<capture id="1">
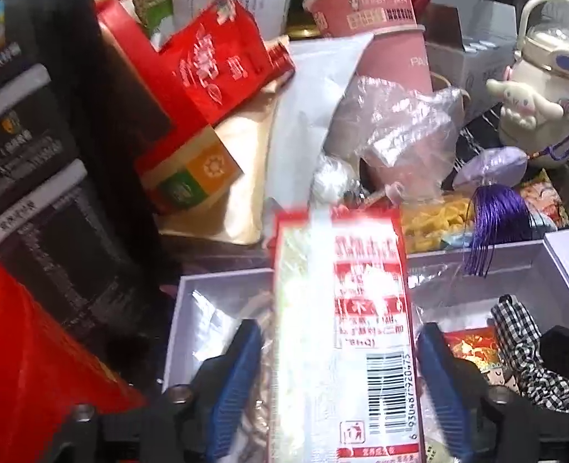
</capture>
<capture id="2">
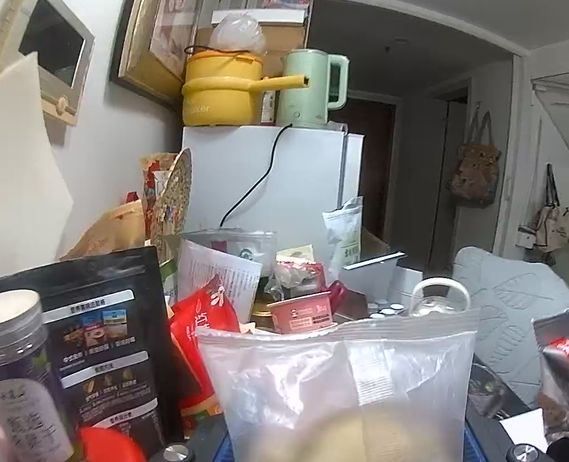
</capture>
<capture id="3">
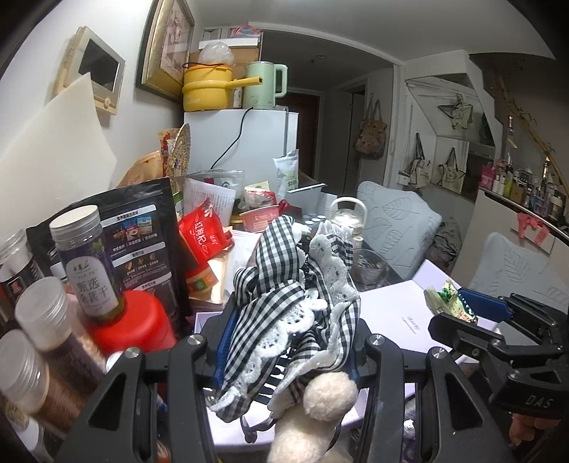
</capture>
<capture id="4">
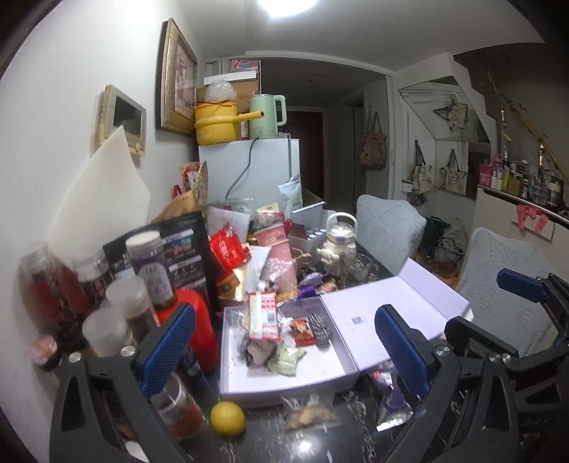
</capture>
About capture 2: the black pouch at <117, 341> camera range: 26.3 cm
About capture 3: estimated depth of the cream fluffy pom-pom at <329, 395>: 4.9 cm
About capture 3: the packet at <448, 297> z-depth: 12.5 cm
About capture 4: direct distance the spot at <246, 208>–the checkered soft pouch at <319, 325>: 40.9 cm
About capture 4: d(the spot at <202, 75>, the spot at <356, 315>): 142.2 cm
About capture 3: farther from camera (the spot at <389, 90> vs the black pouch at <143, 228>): the spot at <389, 90>
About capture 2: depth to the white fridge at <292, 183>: 96.9 cm
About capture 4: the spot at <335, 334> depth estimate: 39.3 cm
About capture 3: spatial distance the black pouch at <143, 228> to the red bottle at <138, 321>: 12.6 cm
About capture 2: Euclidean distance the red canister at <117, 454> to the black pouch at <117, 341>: 9.7 cm
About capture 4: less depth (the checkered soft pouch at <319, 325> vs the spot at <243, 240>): the checkered soft pouch at <319, 325>
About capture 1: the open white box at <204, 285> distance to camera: 18.6 cm
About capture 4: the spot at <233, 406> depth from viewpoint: 25.1 cm
